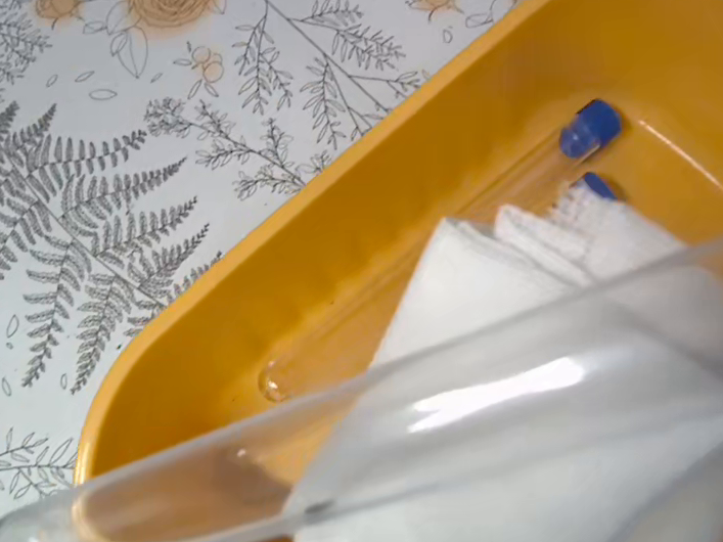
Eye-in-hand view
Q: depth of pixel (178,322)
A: That's 0.198 m.
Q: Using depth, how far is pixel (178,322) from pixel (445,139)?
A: My estimate is 0.106 m.
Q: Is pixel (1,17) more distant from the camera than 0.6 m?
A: No.
